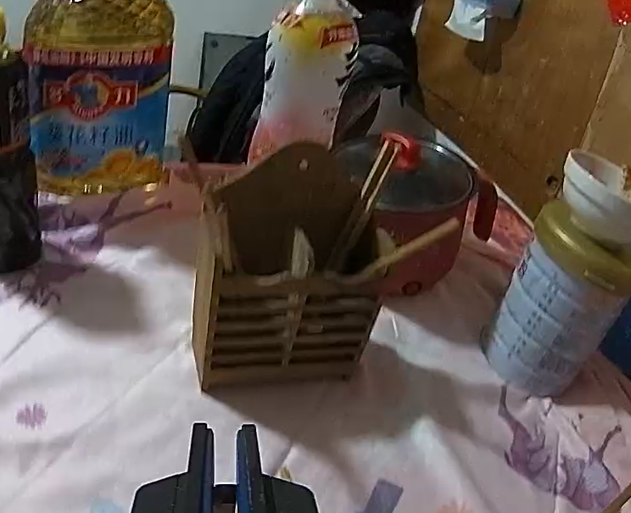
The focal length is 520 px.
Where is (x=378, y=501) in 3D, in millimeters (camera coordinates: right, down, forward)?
(55, 189, 378)

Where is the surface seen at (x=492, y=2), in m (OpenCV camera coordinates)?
(0.363, -0.498, 0.904)

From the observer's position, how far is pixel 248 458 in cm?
10.7

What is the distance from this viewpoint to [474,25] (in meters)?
0.951

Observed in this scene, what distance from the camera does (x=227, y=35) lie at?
95.34 inches

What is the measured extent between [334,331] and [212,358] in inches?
4.07

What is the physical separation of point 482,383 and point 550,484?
0.129m

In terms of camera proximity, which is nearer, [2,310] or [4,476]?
[4,476]

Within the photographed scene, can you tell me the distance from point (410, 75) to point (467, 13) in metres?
0.304

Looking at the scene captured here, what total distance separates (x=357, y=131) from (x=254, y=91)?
0.813ft

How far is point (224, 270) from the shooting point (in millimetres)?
362

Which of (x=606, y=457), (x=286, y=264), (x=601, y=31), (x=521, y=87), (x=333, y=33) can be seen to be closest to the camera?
(x=286, y=264)

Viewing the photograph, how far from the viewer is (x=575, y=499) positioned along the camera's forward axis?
1.375 feet

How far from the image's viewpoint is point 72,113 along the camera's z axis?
1.600ft

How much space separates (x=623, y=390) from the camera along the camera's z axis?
1.782ft

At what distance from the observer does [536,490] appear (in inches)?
16.50

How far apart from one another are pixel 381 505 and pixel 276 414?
4.62 inches

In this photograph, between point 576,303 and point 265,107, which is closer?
point 576,303

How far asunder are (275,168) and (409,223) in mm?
172

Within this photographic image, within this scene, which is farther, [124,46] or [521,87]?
[521,87]

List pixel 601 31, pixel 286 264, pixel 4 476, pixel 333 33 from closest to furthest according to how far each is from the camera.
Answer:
pixel 4 476
pixel 286 264
pixel 333 33
pixel 601 31

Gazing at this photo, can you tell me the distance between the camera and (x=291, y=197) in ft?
1.344

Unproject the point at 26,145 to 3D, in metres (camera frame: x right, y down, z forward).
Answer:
(-0.268, -0.112, 0.434)
